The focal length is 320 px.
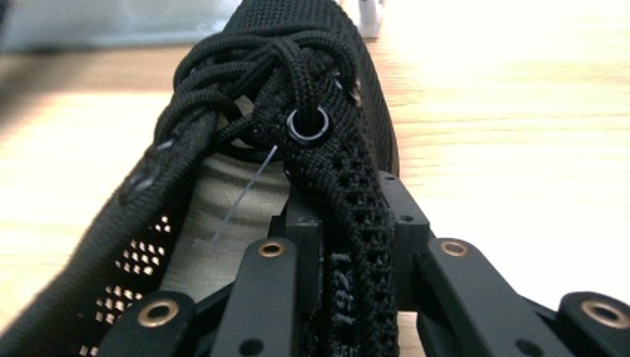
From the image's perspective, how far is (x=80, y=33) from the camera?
321 mm

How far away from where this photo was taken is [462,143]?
0.540 feet

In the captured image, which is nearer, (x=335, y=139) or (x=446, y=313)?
(x=446, y=313)

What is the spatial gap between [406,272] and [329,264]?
0.019 meters

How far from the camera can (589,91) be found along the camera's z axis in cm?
16.5

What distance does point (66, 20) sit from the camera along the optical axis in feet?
1.139

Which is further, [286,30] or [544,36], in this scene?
[544,36]

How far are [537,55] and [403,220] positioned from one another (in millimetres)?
171

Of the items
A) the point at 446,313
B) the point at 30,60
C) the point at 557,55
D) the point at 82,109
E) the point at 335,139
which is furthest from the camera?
the point at 30,60

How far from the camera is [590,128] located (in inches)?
6.08

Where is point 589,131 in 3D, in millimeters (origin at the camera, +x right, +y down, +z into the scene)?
(132, -22, 154)

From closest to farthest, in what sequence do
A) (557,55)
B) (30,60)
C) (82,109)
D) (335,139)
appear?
(335,139), (557,55), (82,109), (30,60)

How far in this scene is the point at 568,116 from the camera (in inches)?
6.30

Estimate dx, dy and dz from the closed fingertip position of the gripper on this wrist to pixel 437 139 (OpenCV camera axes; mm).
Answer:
(56, -27, 57)

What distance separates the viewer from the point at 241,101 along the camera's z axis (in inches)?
3.69

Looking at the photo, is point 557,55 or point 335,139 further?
point 557,55

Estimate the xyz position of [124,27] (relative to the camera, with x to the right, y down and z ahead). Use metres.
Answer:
(-0.184, -0.145, 0.309)

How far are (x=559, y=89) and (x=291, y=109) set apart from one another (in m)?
0.164

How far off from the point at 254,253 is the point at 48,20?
0.447 meters

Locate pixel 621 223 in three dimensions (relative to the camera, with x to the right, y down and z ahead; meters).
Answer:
(0.125, 0.019, 0.130)

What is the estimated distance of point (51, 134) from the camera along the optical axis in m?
0.244

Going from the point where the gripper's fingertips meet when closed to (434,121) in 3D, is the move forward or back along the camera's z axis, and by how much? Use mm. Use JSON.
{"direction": "forward", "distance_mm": 63}

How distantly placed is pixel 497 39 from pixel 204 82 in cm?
18.8

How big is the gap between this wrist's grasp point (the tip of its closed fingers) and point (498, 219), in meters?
0.078

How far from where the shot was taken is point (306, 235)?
75 millimetres

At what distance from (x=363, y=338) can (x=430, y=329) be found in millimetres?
14

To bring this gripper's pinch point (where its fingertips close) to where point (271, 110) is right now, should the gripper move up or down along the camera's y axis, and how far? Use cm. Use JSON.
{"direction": "up", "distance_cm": 2.4}
